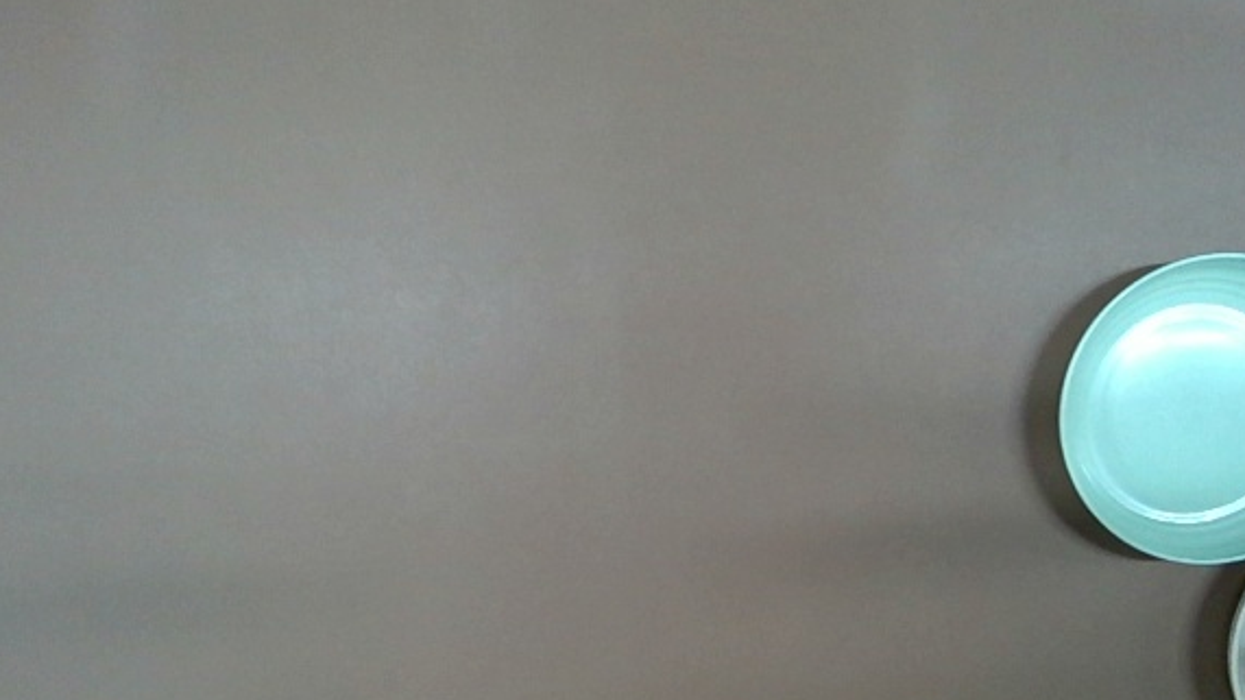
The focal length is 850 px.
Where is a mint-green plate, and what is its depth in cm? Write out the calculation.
Location: (1204, 380)
Opposite edges: (1201, 256), (1201, 563)
Size in pixels = 563 - 256 = 307 px
True size: about 19.9 cm
Distance from the camera = focal length * true size / size in pixels = 850 * 19.9 / 307 = 55.1 cm
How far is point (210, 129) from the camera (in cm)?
54.7
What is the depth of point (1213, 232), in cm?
54.5
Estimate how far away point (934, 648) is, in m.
0.582
